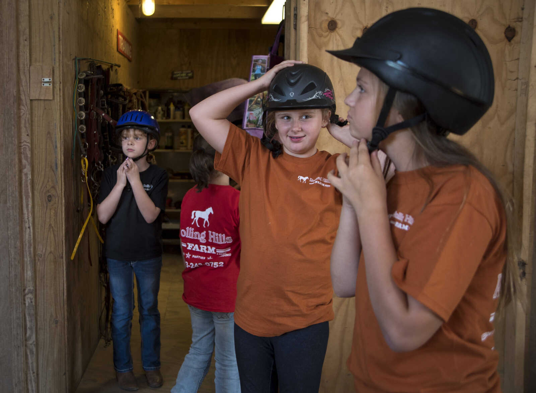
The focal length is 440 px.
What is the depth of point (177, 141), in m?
6.78
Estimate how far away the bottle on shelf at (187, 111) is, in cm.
676.6
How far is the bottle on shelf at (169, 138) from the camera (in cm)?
662.9
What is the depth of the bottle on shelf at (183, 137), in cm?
660.9
